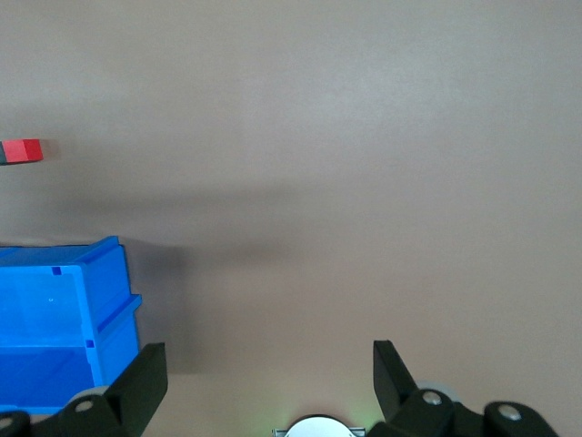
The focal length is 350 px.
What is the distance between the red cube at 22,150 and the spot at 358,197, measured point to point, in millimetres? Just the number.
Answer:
553
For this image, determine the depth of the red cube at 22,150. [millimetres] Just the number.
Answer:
562
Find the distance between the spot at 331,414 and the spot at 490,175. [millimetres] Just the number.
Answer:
539
